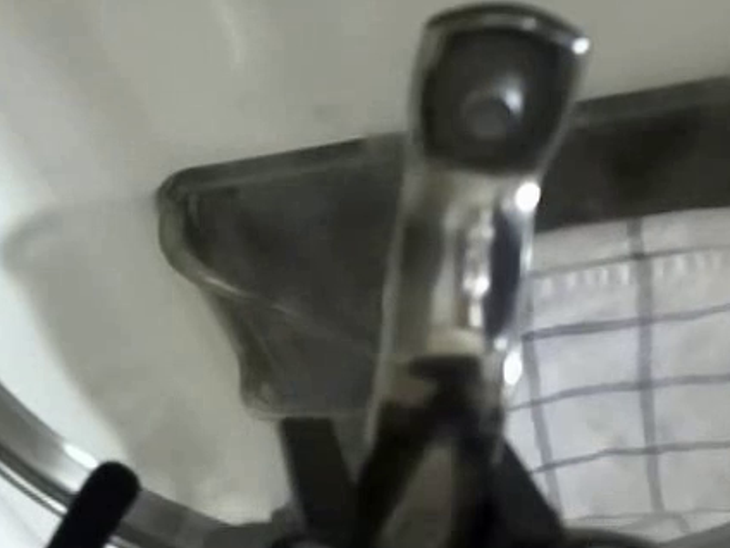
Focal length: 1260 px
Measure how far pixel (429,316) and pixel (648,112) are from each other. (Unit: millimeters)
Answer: 290 millimeters
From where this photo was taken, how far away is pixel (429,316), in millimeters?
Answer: 147 millimeters
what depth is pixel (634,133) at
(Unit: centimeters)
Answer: 42.1 centimeters
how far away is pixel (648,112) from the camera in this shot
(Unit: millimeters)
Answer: 420 millimeters
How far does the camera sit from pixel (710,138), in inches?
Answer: 16.2 inches
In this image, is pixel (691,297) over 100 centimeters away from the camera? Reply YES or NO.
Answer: NO
